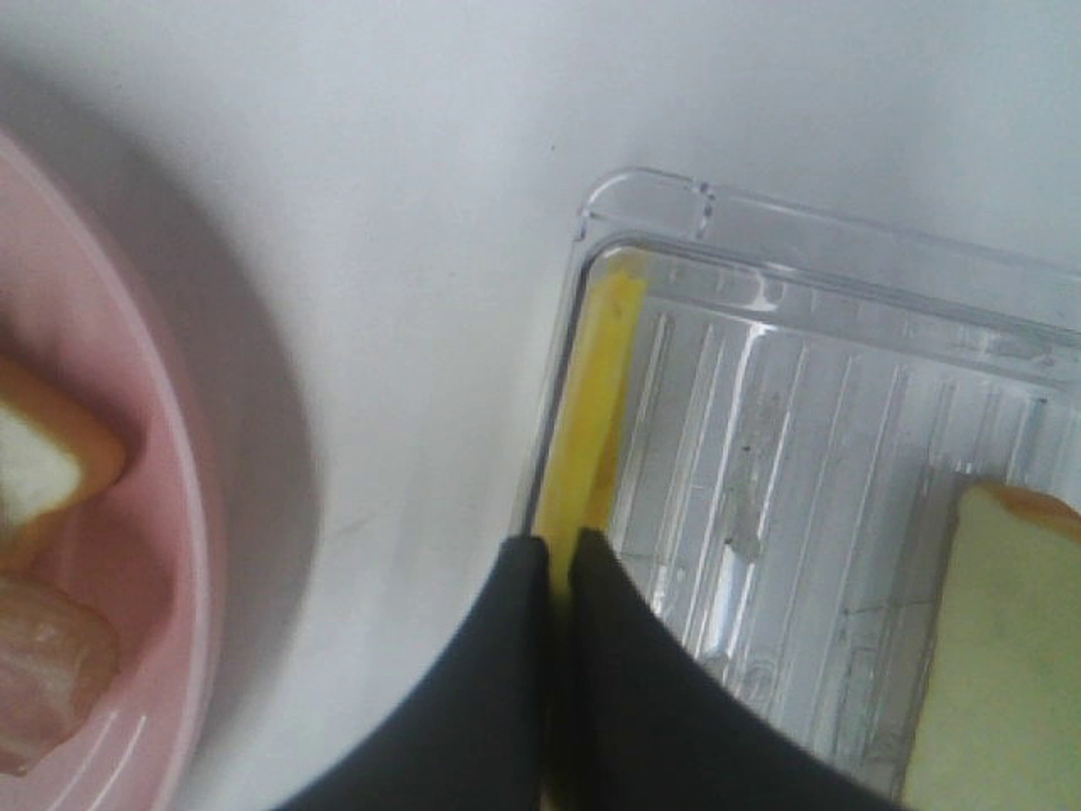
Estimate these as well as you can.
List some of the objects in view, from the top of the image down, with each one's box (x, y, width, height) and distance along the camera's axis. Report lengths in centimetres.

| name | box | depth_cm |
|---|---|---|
| pink plate | [0, 132, 223, 679] | 17.1 |
| clear plastic container | [535, 171, 546, 625] | 19.2 |
| bread slice | [0, 355, 125, 216] | 15.5 |
| bread slice | [902, 483, 179, 328] | 16.7 |

